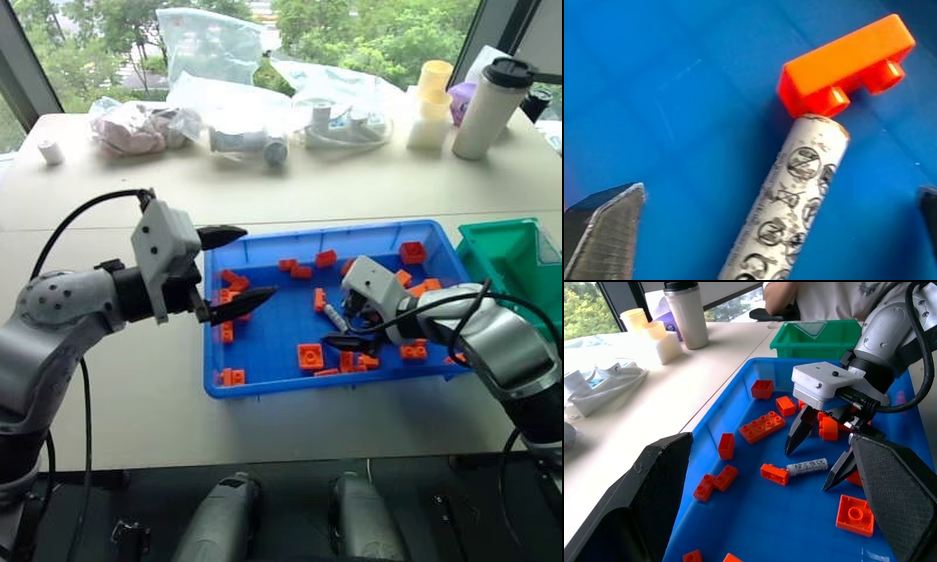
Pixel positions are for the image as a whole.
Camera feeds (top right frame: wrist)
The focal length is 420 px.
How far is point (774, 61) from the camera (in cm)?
12.3
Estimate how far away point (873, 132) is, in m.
0.114
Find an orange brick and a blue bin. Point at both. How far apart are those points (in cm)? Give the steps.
Orange brick: at (846, 66), depth ~ 10.2 cm
Blue bin: at (649, 38), depth ~ 12.7 cm
Difference in the image plane ~ 5.4 cm
Depth difference = 12.7 - 10.2 = 2.5 cm
Straight-line distance = sqrt(difference in the image plane**2 + depth difference**2) = sqrt(5.4**2 + 2.5**2) = 6.0 cm
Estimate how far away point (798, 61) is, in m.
0.103
